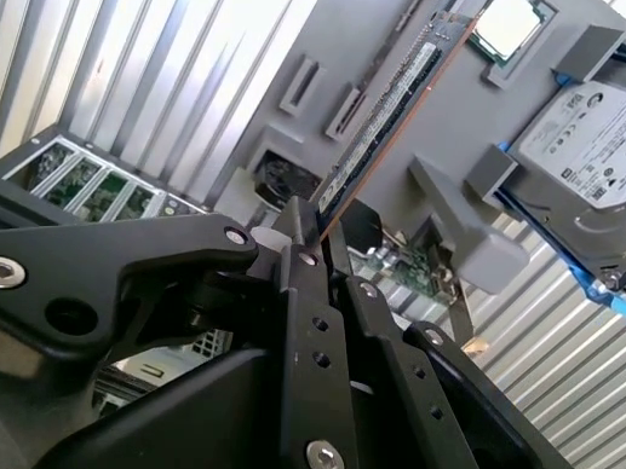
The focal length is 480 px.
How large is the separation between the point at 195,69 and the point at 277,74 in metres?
0.06

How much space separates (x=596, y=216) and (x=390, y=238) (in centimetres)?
12.5

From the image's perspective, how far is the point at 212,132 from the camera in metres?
0.34

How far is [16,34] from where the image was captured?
0.30 meters

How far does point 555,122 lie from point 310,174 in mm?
165

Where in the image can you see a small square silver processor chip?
[509,18]

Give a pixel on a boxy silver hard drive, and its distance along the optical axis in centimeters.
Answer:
[599, 150], 28.2 centimeters

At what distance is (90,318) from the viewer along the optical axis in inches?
2.65

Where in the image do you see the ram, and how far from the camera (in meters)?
[394, 105], 0.132 meters

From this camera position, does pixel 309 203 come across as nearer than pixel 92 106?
Yes

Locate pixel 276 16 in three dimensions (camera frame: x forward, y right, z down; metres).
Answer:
(0.310, -0.024, -0.141)

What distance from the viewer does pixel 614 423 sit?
51.9 cm

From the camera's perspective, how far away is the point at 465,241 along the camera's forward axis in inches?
10.08

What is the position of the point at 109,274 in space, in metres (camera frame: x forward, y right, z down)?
(0.075, -0.033, 0.007)

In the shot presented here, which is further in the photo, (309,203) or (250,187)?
(250,187)

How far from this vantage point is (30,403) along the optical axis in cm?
6.2

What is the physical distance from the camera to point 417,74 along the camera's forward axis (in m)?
0.13

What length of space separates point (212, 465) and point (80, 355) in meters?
0.02

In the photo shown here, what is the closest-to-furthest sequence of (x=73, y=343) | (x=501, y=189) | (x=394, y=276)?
(x=73, y=343) → (x=394, y=276) → (x=501, y=189)

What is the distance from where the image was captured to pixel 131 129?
0.34 meters
